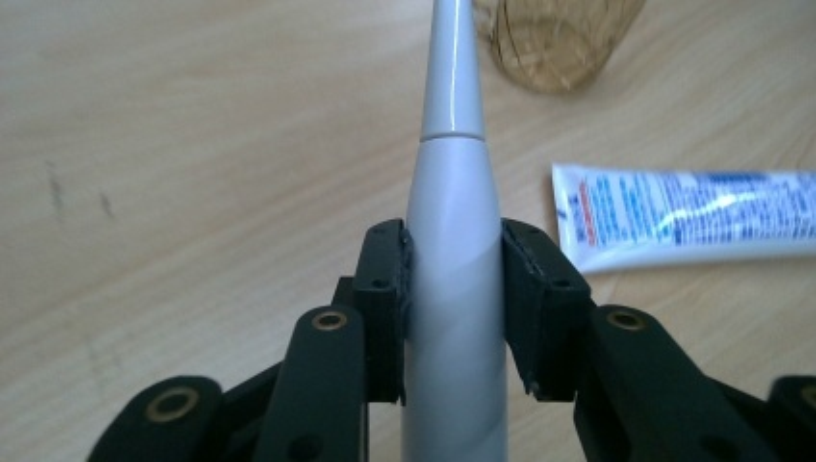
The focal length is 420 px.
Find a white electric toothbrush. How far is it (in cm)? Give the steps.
Pixel: (453, 239)
Opposite edges: (408, 231), (501, 231)
Apparent span = 501 − 408 = 93 px
Real span ≈ 2.1 cm
Depth = focal length × real span ÷ apparent span = 420 × 2.1 ÷ 93 = 9.5 cm
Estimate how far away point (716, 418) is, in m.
0.050
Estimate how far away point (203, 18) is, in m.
0.264
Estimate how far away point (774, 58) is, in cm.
27.1
